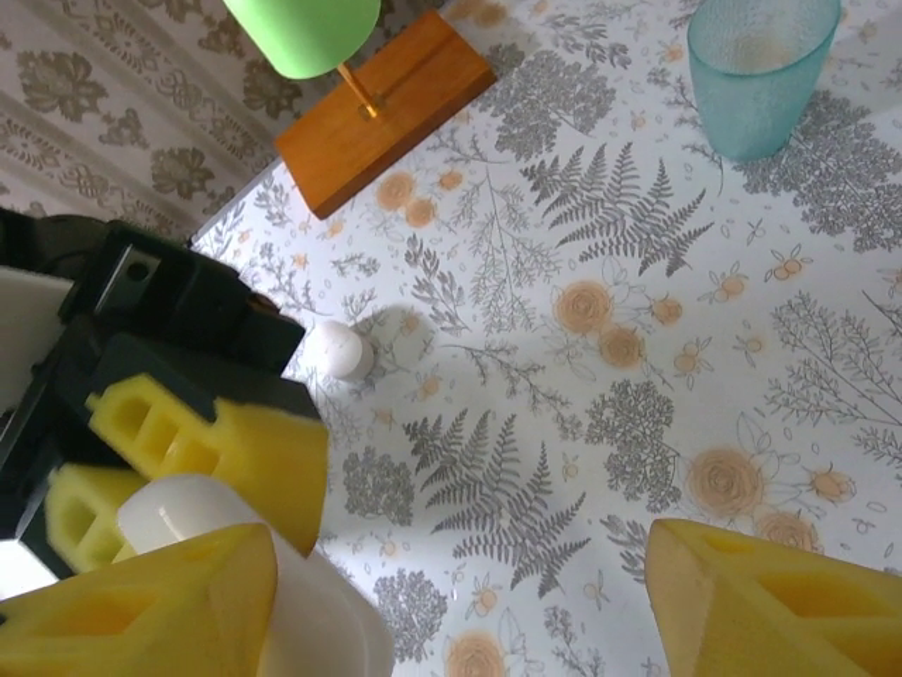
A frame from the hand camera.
Looking down the gripper's axis, the fingertips are behind the cup located at (x=756, y=50) by 322 millimeters.
The left/right gap between the gripper fingers and the cup located at (x=756, y=50) measures 194 millimeters right.
In the gripper's frame, the cup located at (x=756, y=50) sits relative to its pointing line, up or down, at 91 millimeters up.
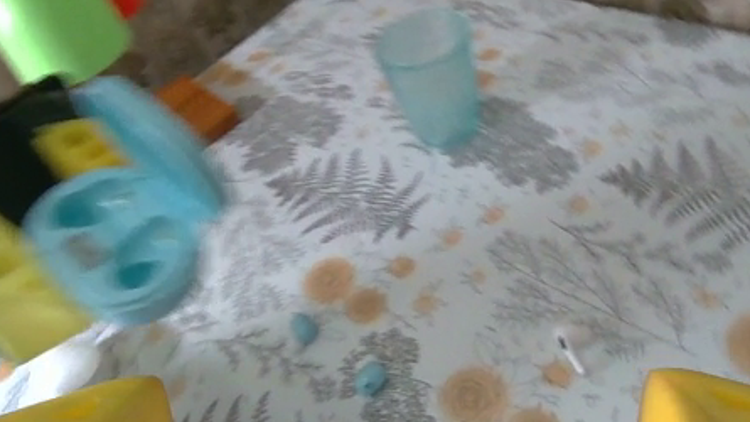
Looking down the gripper's axis, the fingertips are behind the lid located at (x=159, y=142) by 99 millimeters.
The left/right gap between the gripper fingers and the lid located at (x=159, y=142) measures 67 millimeters left.
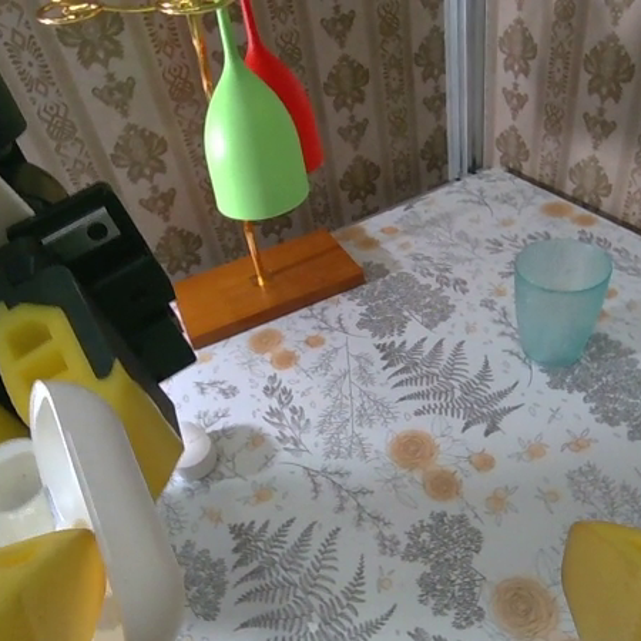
Looking down the gripper's axis, the fingertips are behind the lid located at (x=93, y=485) by 7 millimeters.
The left/right gap between the gripper fingers and the lid located at (x=93, y=485) measures 41 millimeters left.
